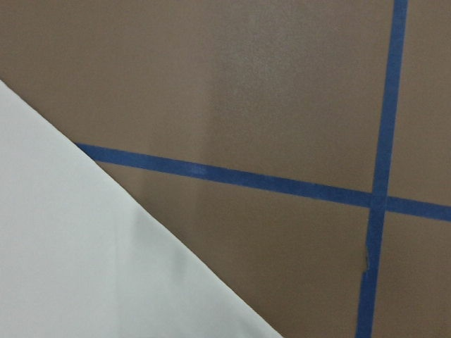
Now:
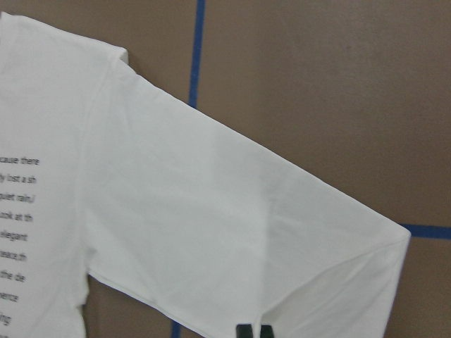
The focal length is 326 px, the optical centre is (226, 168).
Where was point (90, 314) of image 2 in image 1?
out of view
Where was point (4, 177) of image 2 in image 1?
out of view
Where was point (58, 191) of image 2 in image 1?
out of view
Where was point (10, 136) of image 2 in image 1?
out of view
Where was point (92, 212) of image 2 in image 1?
out of view
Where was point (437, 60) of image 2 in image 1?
out of view
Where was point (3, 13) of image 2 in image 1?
out of view
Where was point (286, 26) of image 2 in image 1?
out of view
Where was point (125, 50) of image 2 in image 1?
out of view
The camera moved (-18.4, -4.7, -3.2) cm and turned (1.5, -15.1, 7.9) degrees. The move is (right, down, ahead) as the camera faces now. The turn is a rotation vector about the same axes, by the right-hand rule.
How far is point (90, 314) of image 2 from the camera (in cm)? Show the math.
Same point in image 1: out of view, so can't triangulate
Estimated depth ≈ 34.6 cm
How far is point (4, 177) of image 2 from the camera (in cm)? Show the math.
Same point in image 1: out of view, so can't triangulate
Estimated depth ≈ 40.5 cm
